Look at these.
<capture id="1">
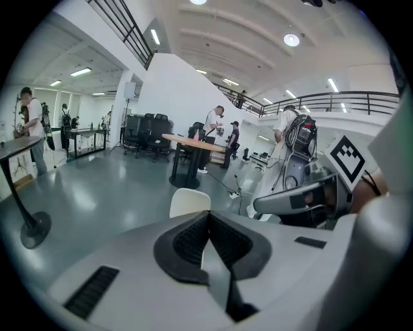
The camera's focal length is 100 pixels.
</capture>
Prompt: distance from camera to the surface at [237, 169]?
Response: ~3.51 m

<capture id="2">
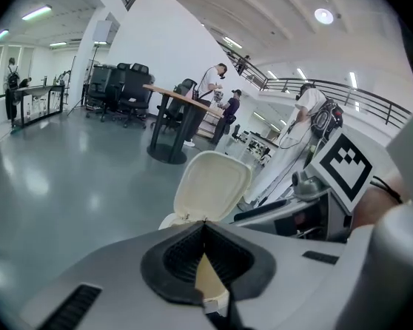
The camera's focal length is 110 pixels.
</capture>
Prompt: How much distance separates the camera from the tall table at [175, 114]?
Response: ~1.94 m

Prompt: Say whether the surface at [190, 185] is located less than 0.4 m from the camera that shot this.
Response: yep

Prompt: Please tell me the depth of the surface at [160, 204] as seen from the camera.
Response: ~0.78 m

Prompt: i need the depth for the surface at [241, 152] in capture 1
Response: ~6.07 m

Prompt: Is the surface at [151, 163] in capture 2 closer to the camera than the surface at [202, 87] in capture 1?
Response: yep

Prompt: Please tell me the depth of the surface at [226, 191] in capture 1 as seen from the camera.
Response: ~1.76 m

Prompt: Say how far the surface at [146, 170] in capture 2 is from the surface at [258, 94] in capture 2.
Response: ~5.60 m

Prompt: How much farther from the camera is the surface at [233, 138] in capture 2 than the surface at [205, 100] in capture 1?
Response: 3.15 m

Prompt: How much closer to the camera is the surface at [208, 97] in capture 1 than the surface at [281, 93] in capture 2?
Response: 0.46 m

